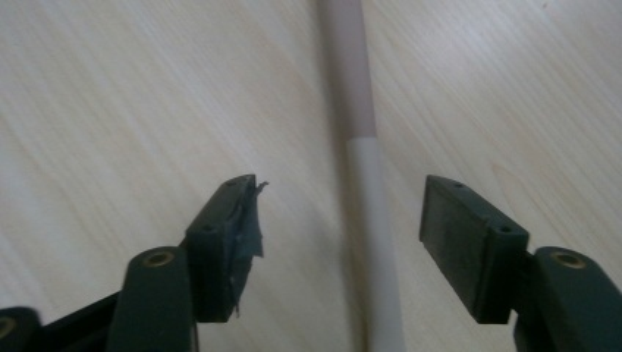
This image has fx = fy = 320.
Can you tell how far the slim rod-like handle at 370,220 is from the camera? 14.5 cm.
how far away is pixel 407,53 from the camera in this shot 18.8 cm.
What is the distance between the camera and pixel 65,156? 13.1 cm.
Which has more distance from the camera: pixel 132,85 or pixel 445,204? Pixel 132,85.
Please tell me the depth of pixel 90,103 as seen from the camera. 13.9 cm.
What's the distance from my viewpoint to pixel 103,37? 14.7 cm.
